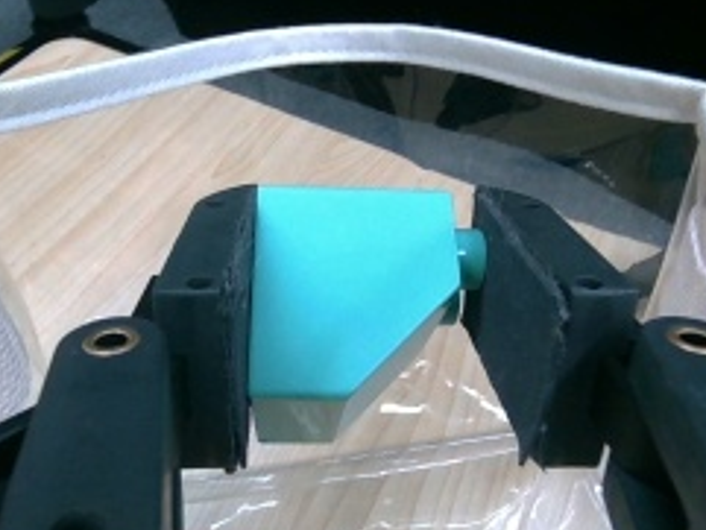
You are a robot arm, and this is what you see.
Looking through the camera, pixel (455, 420) is about 310mm away.
Given pixel (65, 115) and pixel (112, 54), the farther one from the lens is pixel (112, 54).
The actual distance between pixel (112, 54) and pixel (373, 338) is close to 450mm.
The camera's distance to pixel (581, 475) comes out to 296mm.
Of pixel (558, 294) and pixel (481, 490), the one farther from the camera is pixel (481, 490).
